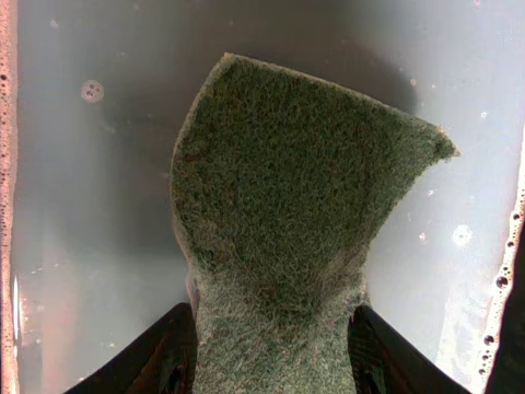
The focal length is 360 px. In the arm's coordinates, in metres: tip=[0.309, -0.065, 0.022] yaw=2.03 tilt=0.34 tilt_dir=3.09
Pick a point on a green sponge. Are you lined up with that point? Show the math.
Green sponge: pixel (300, 158)
Spot straight below the gripper: (267, 321)
Gap right in the picture ≈ 0.007 m
Gap up in the picture ≈ 0.044 m
Picture right, in the arm's axes = (cos(yaw), sin(yaw)) = (cos(2.03), sin(2.03)) = (-0.443, 0.896)
Picture up, in the arm's axes = (-sin(yaw), cos(yaw)) = (-0.896, -0.443)
Move = gap right × picture right + gap up × picture up = 0.007 × (-0.443, 0.896) + 0.044 × (-0.896, -0.443) = (-0.043, -0.013) m
New position = tip + move = (0.309, -0.065) + (-0.043, -0.013) = (0.266, -0.078) m
Length of the move = √((-0.043)² + (-0.013)²) = 0.045 m
Lined up (within 0.02 m)? 0.045 ≥ 0.02, so no
